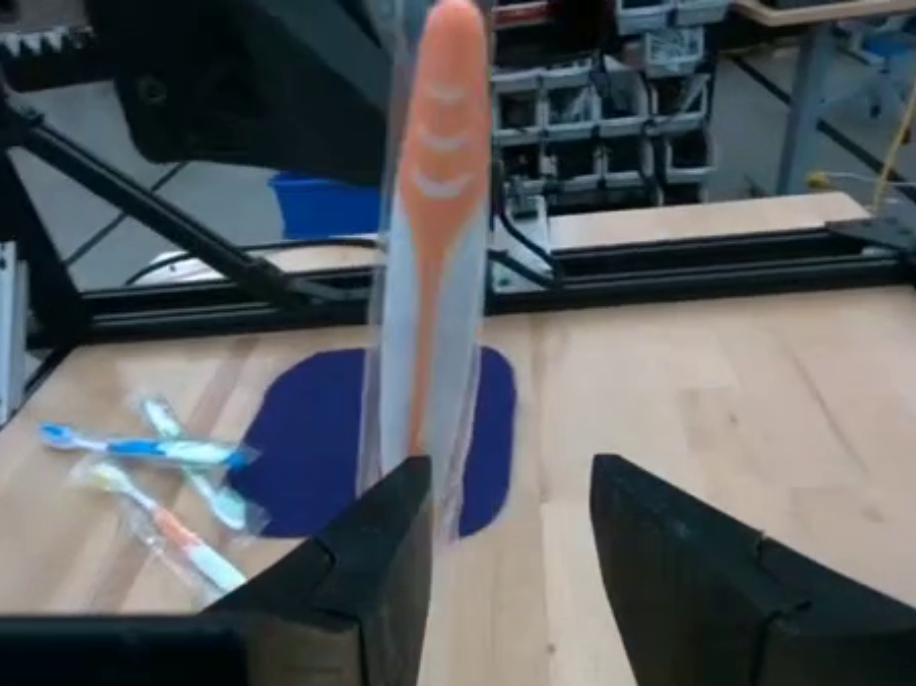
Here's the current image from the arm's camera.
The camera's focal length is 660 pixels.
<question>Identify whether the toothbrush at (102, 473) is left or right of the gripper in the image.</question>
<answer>left</answer>
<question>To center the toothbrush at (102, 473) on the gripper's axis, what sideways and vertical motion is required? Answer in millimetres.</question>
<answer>left by 250 mm, then down by 173 mm</answer>
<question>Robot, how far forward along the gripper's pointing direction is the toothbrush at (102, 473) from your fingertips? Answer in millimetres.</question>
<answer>approx. 306 mm</answer>
